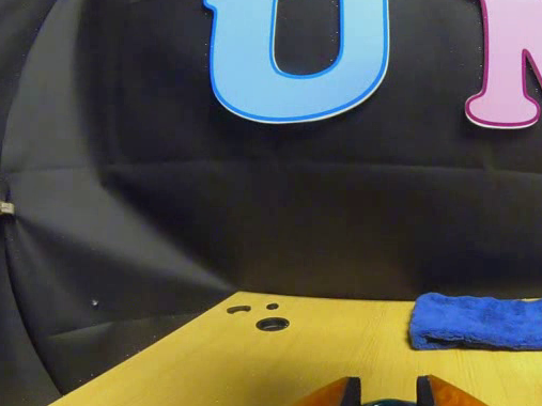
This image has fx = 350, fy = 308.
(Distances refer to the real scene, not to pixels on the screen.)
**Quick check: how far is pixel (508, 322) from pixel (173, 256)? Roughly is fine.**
63 cm or so.

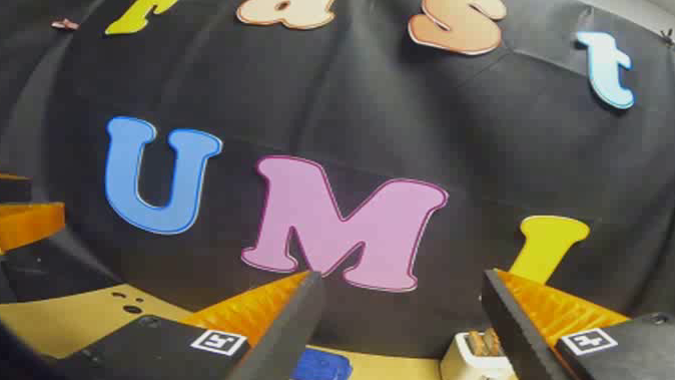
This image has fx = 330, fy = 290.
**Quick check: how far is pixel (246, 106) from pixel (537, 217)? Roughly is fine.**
73 cm or so.

